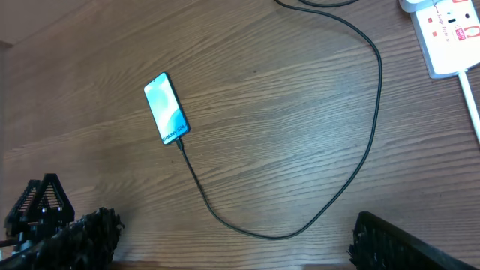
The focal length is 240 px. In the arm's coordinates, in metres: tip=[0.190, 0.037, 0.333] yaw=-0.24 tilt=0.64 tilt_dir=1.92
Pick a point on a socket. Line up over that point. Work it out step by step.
Socket: at (450, 30)
Going straight down, the gripper lands at: (316, 171)
Offset right in the image ≈ 0.183 m
Offset up in the image ≈ 0.201 m
Image right, in the arm's axes = (cos(yaw), sin(yaw)) = (cos(-0.24), sin(-0.24)) = (0.971, -0.238)
Image up, in the arm's axes = (-sin(yaw), cos(yaw)) = (0.238, 0.971)
Move = offset right × image right + offset up × image up = 0.183 × (0.971, -0.238) + 0.201 × (0.238, 0.971) = (0.226, 0.152) m
Target = tip + move = (0.190, 0.037) + (0.226, 0.152) = (0.416, 0.189) m
Length of the move = √(0.226² + 0.152²) = 0.272 m
Lined up before moving (within 0.02 m)? 0.272 ≥ 0.02, so no
